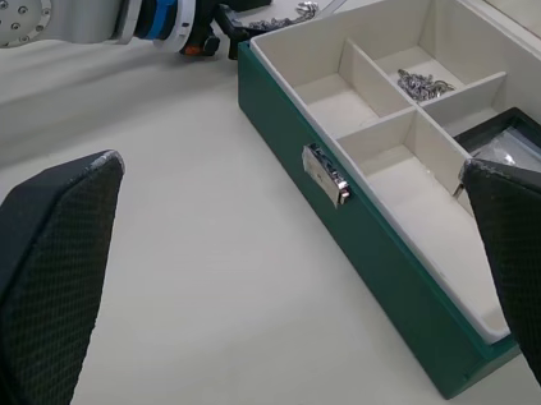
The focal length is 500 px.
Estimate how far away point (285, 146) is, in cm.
31.7
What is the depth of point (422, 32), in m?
0.406
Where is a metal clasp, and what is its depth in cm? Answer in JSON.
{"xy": [320, 168], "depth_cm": 26.4}
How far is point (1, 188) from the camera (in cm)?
31.5
